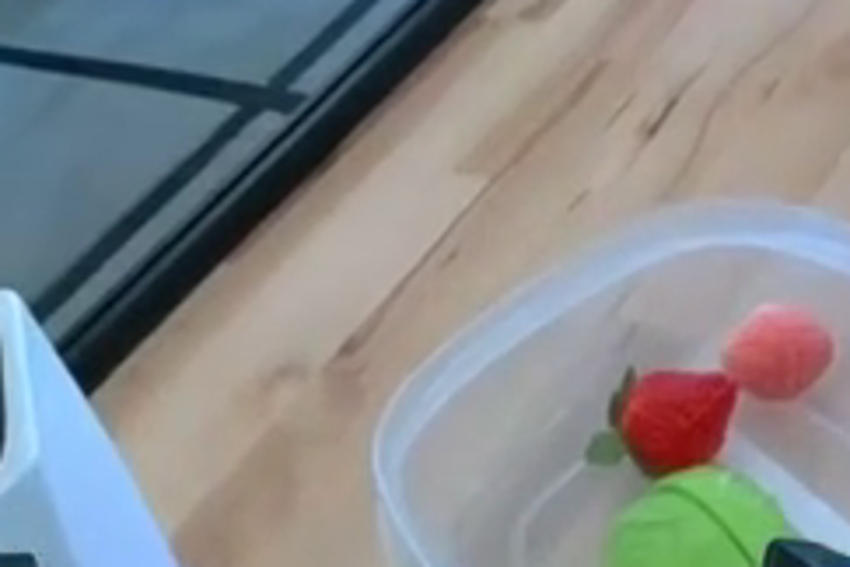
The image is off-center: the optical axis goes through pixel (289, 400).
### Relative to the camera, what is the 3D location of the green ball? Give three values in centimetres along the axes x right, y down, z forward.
(10.4, 3.4, 29.1)

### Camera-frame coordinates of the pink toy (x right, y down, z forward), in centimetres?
(15.3, -1.8, 35.1)

